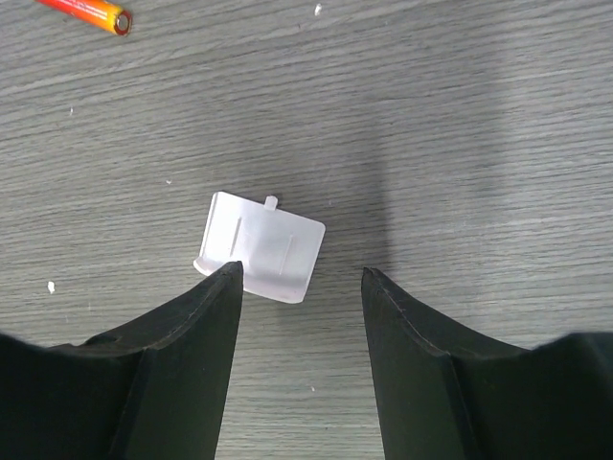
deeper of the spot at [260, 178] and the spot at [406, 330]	The spot at [260, 178]
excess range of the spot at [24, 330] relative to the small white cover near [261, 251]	27 millimetres
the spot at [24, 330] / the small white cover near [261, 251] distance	131 millimetres
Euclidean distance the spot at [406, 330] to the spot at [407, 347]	4 millimetres
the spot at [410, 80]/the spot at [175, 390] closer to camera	The spot at [175, 390]
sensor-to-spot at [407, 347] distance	83 millimetres
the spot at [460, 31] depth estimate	133 millimetres
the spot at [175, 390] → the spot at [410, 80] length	126 millimetres
